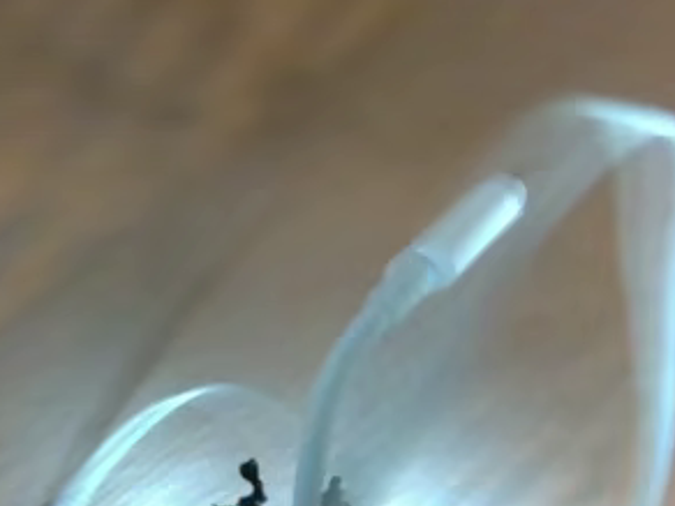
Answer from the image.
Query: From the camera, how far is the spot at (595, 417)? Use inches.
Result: Approx. 10.5 in
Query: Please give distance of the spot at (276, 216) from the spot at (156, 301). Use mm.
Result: Approx. 45 mm
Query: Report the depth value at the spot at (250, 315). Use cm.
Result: Approx. 23.4 cm
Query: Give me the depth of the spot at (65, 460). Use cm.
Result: Approx. 22.7 cm
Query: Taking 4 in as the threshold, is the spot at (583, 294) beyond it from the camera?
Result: Yes
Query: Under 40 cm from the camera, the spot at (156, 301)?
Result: Yes
